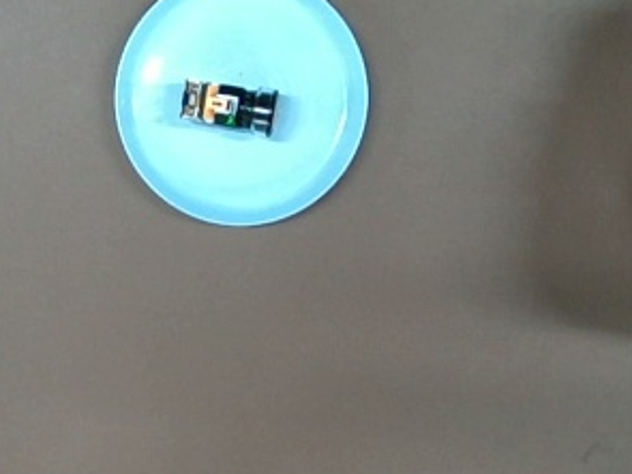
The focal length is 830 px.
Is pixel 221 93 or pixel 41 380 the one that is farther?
pixel 41 380

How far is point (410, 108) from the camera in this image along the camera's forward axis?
643 mm

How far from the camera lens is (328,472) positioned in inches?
26.43

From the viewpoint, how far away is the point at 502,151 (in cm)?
65.4

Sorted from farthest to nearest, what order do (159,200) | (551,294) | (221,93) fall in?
(551,294)
(159,200)
(221,93)

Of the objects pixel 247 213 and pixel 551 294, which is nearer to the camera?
pixel 247 213

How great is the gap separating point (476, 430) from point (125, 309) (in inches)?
11.68

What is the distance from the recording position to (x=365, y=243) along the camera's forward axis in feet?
2.138

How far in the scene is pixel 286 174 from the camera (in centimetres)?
63.1

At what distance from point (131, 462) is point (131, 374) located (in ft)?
0.242

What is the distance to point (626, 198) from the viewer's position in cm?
66.9

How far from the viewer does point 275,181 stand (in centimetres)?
63.1

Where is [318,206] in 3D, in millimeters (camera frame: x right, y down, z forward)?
(0, -23, 645)

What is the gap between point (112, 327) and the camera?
2.095 ft

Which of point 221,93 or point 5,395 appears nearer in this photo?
point 221,93

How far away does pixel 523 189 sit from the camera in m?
0.660

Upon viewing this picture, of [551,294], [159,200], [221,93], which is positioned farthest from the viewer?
[551,294]

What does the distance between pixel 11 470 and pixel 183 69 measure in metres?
0.348

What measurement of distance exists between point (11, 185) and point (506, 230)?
38.3 centimetres

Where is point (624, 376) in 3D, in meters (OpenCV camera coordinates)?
(0.243, 0.111, 0.687)

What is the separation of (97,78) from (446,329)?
0.332m

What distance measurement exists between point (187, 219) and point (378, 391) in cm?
20.3

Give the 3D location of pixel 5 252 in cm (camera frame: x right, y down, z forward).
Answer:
(-24.1, 1.1, 62.3)
